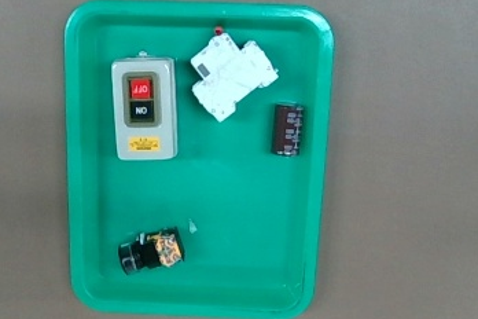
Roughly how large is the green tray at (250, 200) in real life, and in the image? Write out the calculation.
True size ≈ 32.9 cm
Edges: (191, 314), (200, 3)
Size in pixels = √((200 - 191)² + (314 - 3)²) = 311 px
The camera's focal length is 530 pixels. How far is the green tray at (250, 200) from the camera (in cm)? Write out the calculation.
Distance = focal length · true size / size in pixels = 530 · 32.9 / 311 = 56.1 cm
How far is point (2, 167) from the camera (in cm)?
58.8
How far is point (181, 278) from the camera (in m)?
0.603
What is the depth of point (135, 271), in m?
0.592
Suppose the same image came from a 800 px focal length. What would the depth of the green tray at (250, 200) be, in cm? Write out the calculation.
Distance = focal length · true size / size in pixels = 800 · 32.9 / 311 = 84.6 cm
